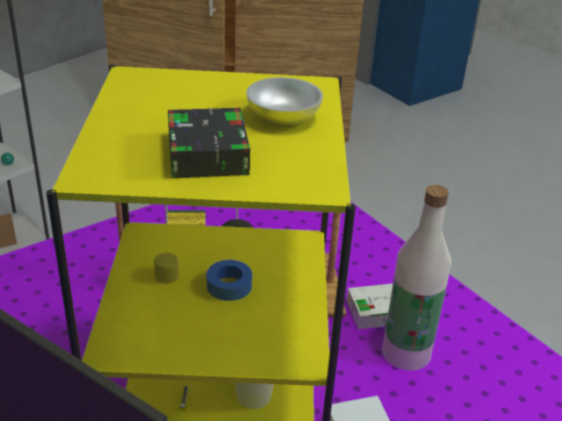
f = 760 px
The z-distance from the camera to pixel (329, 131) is 801 mm.
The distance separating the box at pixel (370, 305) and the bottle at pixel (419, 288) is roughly 178 mm.
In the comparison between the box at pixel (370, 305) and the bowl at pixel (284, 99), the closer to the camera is the bowl.
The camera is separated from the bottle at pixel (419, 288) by 1064 mm.
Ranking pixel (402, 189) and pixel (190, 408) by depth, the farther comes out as pixel (402, 189).
